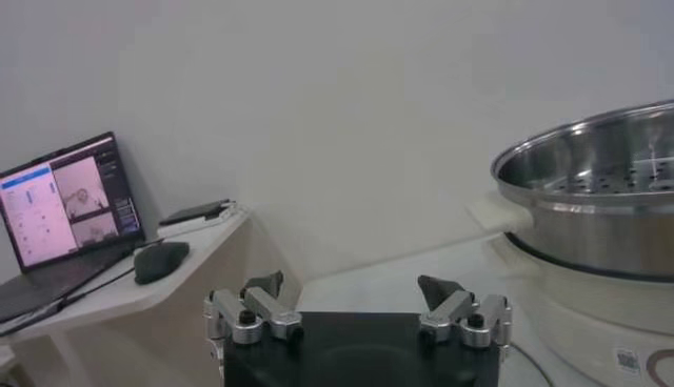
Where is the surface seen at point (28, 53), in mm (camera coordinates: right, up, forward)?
(-670, 307, 743)

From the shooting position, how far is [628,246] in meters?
0.269

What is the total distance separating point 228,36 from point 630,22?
2.353 ft

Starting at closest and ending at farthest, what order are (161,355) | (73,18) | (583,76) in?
(583,76), (73,18), (161,355)

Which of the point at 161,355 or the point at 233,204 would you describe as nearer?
the point at 233,204

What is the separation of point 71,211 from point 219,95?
45.0 centimetres

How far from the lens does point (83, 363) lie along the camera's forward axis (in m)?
0.970

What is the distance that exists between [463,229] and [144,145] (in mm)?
716

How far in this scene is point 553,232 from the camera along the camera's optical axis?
0.318 meters

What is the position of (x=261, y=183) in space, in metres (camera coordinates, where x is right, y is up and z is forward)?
(-0.167, 0.025, 0.751)

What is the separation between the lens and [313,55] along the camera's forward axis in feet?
2.192

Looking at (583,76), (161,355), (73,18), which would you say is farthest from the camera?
(161,355)

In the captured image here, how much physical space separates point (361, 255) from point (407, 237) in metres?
0.106

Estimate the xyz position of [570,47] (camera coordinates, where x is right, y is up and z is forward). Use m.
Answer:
(0.411, 0.261, 0.608)

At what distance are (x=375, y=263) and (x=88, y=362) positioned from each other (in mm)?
875

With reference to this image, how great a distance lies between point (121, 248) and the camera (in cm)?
73.1

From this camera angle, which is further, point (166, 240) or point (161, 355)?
point (161, 355)

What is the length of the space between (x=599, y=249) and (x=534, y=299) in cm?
13.3

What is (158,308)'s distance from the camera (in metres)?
0.883

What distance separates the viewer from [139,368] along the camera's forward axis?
0.947m

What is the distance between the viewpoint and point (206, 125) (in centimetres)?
73.3

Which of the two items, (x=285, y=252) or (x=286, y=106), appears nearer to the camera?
(x=286, y=106)

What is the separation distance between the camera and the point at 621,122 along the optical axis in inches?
17.53
